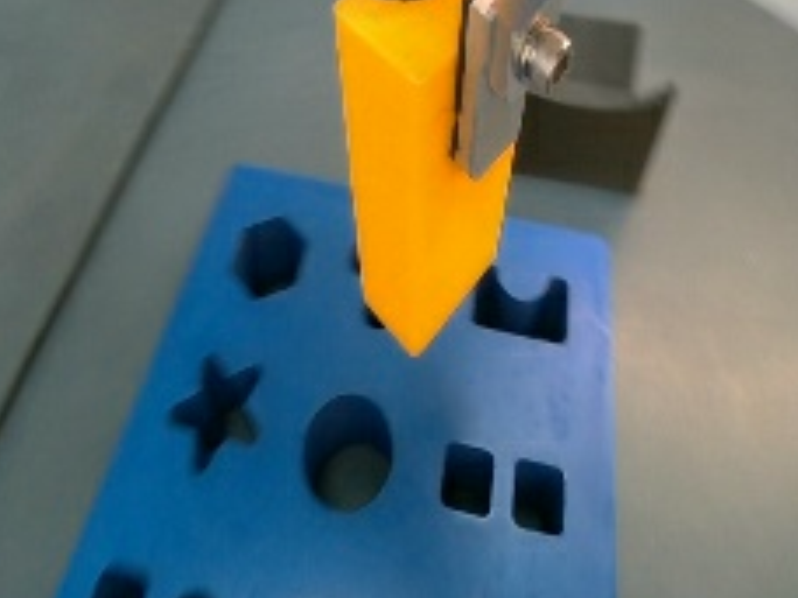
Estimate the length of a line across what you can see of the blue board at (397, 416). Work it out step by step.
Real size ≈ 22.8 cm
Opposite edges: (134, 416), (610, 416)
Size in the image = 610 − 134 = 476 px
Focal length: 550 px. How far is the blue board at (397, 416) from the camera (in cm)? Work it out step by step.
Depth = focal length × real size / size in the image = 550 × 22.8 / 476 = 26.3 cm
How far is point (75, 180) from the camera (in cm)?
35.6
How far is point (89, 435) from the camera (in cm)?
30.6
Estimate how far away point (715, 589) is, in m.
0.27
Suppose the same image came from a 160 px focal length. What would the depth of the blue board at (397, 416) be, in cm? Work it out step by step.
Depth = focal length × real size / size in the image = 160 × 22.8 / 476 = 7.7 cm
